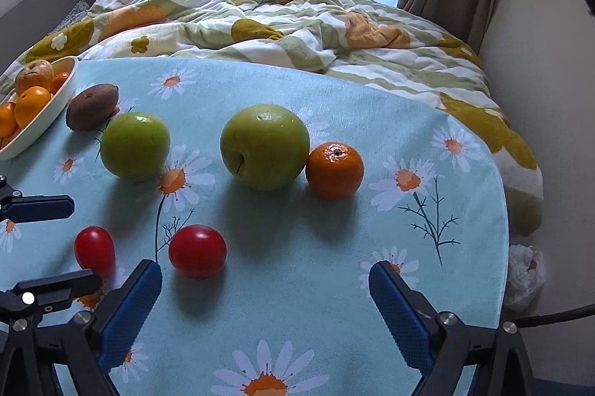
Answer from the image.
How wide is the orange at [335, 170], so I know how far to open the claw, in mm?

Approximately 36 millimetres.

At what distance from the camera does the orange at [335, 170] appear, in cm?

Approximately 14.3 centimetres.

